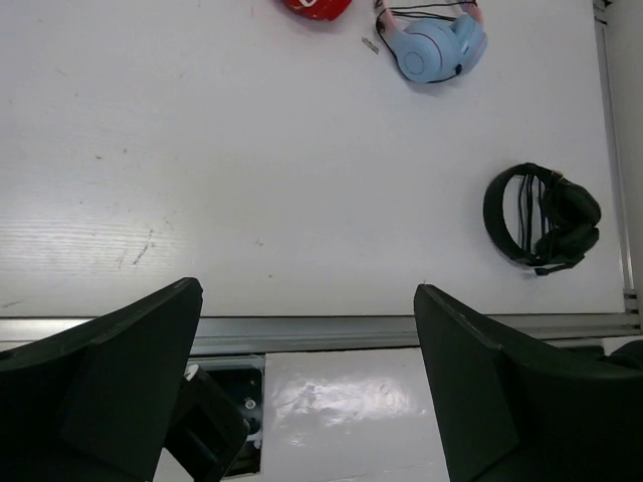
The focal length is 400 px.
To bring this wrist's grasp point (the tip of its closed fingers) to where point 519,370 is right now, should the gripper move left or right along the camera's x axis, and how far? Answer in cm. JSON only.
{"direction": "right", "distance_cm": 4.1}

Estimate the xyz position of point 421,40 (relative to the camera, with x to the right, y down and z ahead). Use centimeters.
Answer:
(13.4, -27.3, 52.4)

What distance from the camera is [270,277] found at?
46.2 cm

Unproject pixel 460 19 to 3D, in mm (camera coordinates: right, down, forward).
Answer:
(199, -322, 559)

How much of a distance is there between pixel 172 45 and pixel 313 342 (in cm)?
38.3

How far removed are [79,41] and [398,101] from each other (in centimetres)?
40.1

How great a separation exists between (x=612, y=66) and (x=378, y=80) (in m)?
0.653

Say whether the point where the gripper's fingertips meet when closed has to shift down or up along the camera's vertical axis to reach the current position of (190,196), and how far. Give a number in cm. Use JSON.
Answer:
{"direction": "up", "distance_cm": 7.0}

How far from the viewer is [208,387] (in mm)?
302

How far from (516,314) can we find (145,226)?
54.8 centimetres

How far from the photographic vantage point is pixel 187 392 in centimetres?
28.4

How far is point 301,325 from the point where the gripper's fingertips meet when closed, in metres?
0.331

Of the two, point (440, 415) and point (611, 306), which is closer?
point (440, 415)

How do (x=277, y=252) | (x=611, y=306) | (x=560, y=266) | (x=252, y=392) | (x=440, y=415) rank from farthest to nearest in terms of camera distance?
(x=611, y=306) → (x=560, y=266) → (x=277, y=252) → (x=252, y=392) → (x=440, y=415)

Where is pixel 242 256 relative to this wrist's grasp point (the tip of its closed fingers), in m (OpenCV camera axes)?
(-0.084, -0.003, 0.302)

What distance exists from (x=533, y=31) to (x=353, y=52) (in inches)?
16.31

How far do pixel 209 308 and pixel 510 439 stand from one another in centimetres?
39.1

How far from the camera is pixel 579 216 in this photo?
628 millimetres

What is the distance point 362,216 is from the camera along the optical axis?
0.523m

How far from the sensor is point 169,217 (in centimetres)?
42.4

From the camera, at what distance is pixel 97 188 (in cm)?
39.9

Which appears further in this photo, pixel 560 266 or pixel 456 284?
pixel 560 266

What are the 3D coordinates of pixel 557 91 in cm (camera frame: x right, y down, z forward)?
(44.3, -28.8, 73.5)

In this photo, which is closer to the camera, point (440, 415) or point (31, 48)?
point (440, 415)

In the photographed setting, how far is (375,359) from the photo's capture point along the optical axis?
497mm

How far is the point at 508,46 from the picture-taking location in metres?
0.694

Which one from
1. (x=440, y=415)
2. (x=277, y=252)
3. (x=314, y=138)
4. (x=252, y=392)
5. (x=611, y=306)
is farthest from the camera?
(x=611, y=306)
